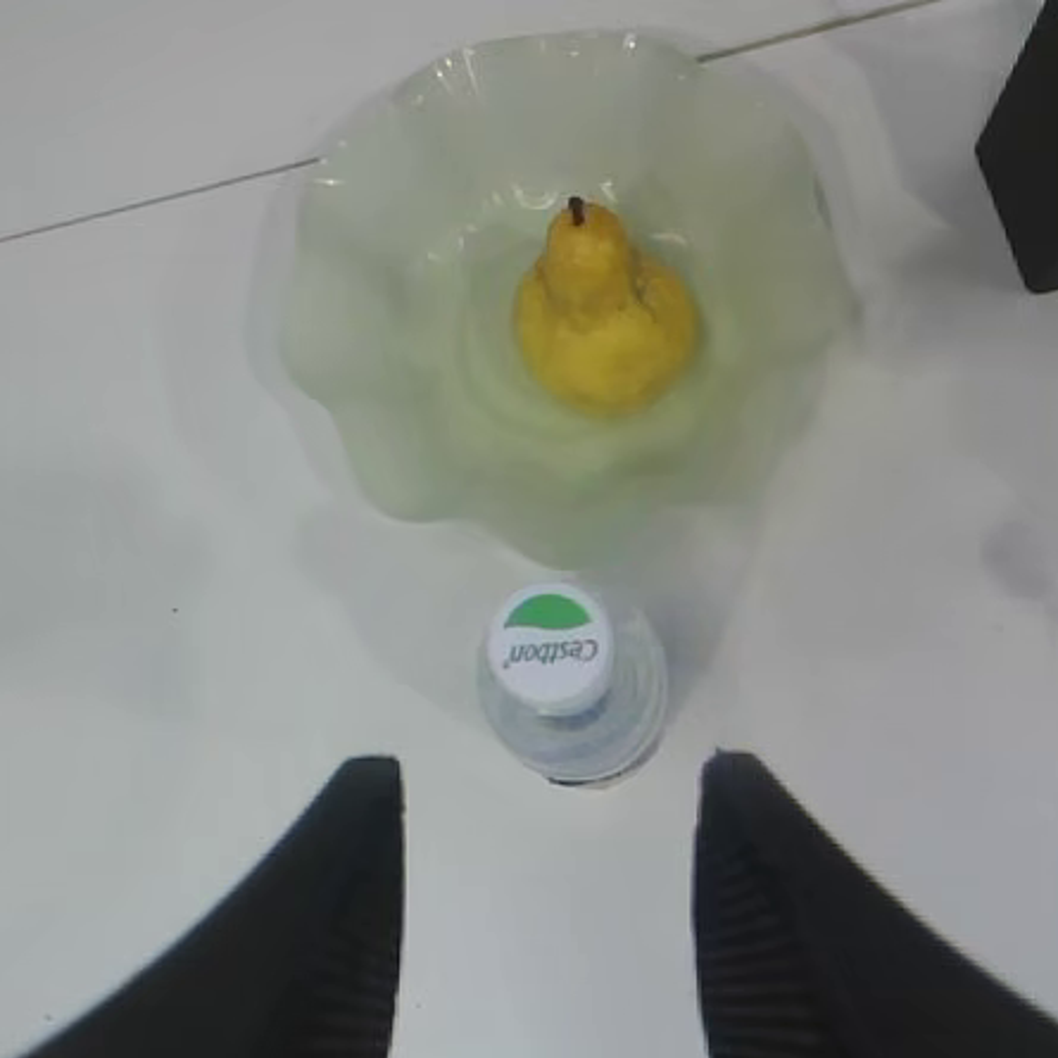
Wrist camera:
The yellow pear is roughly 7.2 cm across.
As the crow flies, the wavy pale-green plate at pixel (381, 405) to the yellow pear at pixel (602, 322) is 9.6 cm.
